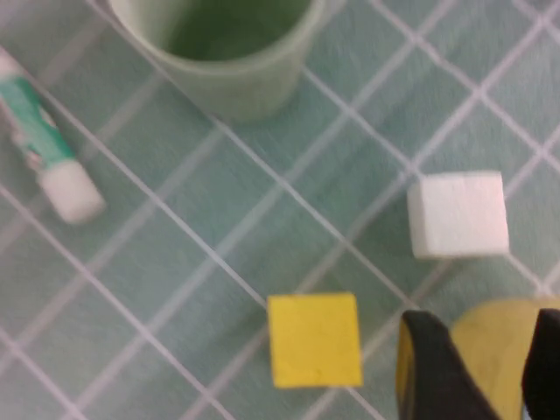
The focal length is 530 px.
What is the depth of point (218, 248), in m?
0.28
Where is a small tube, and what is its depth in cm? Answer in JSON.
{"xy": [48, 153], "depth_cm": 26.7}
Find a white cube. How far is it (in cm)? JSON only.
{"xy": [457, 215], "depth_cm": 24.2}
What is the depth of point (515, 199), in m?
0.28
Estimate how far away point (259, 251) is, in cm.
27.9
